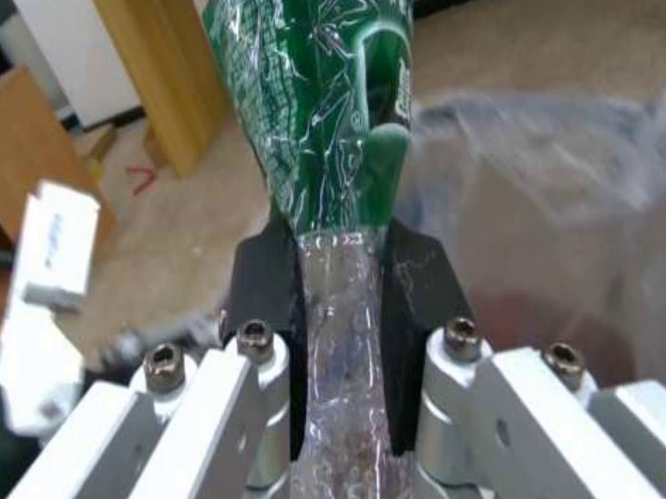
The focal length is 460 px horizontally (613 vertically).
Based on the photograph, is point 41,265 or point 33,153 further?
point 33,153

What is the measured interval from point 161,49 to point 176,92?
10.2 cm

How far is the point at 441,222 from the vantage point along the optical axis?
248mm

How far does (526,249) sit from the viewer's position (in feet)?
0.75

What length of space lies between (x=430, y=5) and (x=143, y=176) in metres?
1.04

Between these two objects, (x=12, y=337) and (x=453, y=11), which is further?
(x=453, y=11)

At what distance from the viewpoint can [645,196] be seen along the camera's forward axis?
0.19m

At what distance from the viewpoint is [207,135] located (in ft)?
4.87

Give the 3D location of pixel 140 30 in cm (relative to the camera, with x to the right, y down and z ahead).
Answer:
(-52.8, -45.2, 121.0)

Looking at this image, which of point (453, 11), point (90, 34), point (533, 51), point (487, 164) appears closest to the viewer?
point (487, 164)

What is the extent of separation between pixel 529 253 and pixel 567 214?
26 mm

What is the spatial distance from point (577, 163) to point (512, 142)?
0.087ft

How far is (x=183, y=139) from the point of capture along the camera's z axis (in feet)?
4.49

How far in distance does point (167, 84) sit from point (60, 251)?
1.22 metres

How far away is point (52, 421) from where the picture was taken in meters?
0.17

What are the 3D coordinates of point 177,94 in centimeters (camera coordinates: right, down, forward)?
(-47.1, -35.2, 134.8)

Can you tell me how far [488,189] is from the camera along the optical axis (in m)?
0.23

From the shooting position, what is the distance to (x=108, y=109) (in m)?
2.00

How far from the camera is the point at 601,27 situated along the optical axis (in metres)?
1.06

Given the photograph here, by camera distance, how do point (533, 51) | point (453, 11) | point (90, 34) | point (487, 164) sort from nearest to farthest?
point (487, 164) → point (533, 51) → point (453, 11) → point (90, 34)

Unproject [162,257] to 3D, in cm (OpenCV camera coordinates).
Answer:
(-45.2, 1.6, 118.5)

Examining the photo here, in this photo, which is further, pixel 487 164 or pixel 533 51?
pixel 533 51

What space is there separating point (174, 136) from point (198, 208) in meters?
0.20
